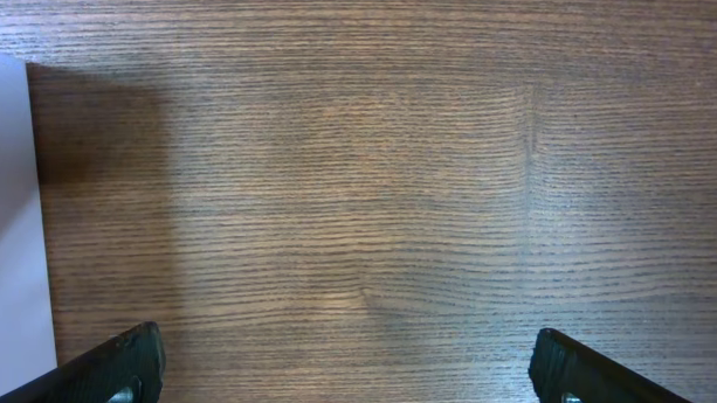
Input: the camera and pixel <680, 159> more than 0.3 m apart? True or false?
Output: false
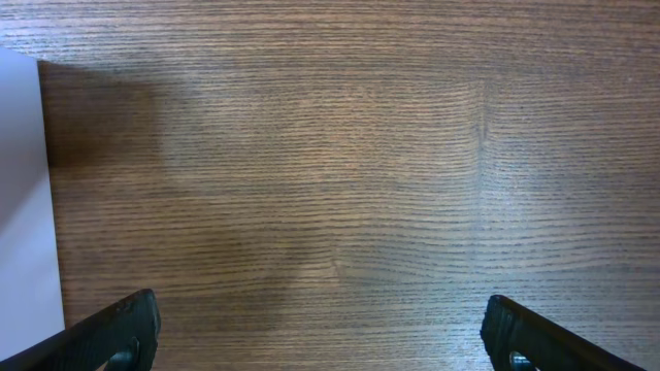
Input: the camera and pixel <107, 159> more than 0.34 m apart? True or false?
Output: false
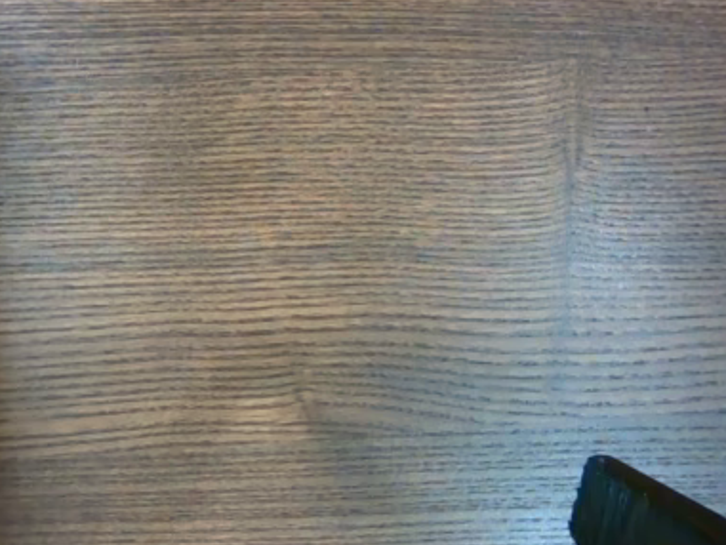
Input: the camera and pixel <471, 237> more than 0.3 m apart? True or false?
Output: false
